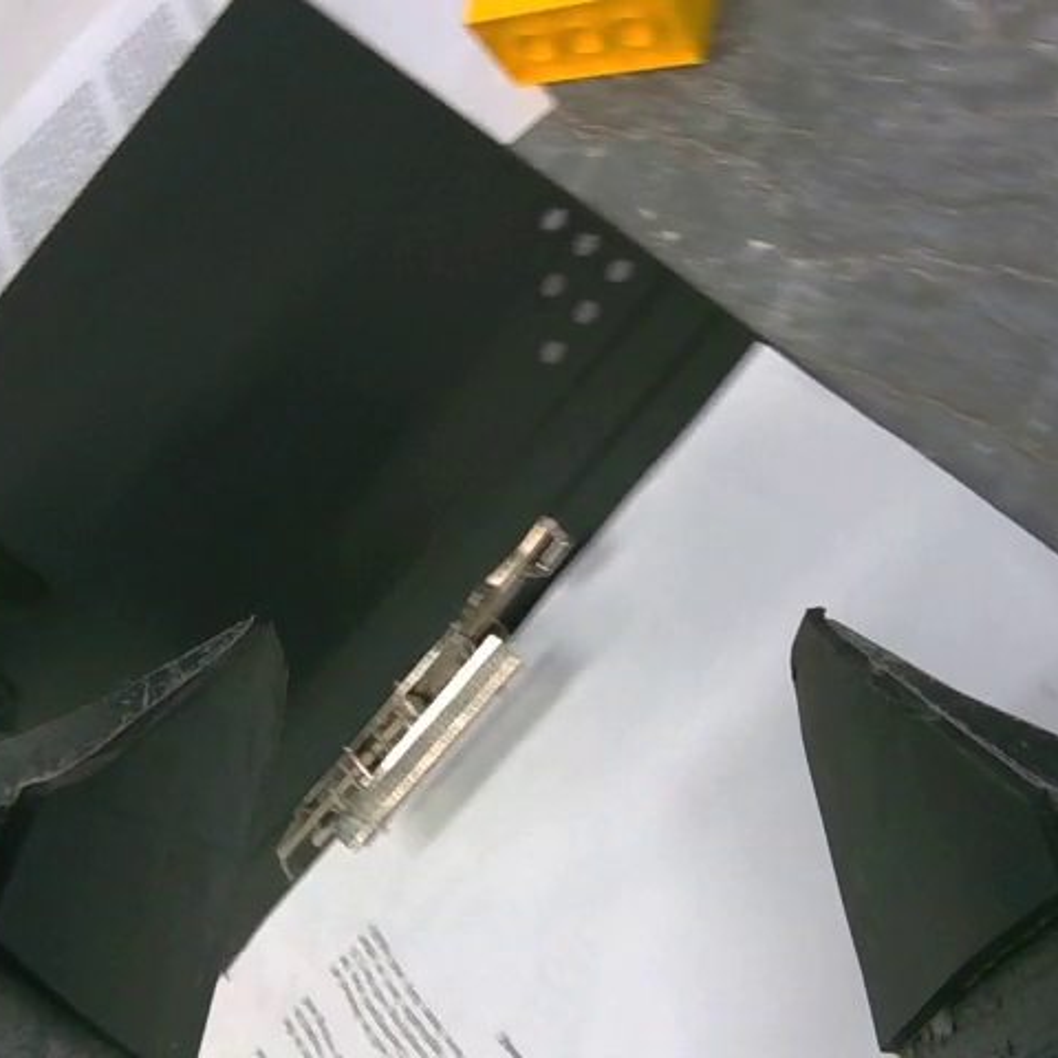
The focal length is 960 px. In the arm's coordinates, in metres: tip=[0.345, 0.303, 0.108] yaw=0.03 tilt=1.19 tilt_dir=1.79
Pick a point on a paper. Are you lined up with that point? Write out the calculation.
Paper: at (594, 882)
Going straight down, the gripper lands at: (709, 690)
Error right in the picture ~ -0.031 m
Error up in the picture ~ -0.046 m
Picture right, in the arm's axes = (cos(yaw), sin(yaw)) = (cos(0.03), sin(0.03)) = (1.000, 0.030)
Picture up, in the arm's axes = (-sin(yaw), cos(yaw)) = (-0.030, 1.000)
Move = error right * picture right + error up * picture up = -0.031 * (1.000, 0.030) + (-0.046) * (-0.030, 1.000) = (-0.030, -0.047) m
Target = tip + move = (0.345, 0.303) + (-0.030, -0.047) = (0.315, 0.256) m
Length of the move = sqrt((-0.030)**2 + (-0.047)**2) = 0.056 m
Lined up (within 0.02 m)? 0.056 >= 0.02, so no
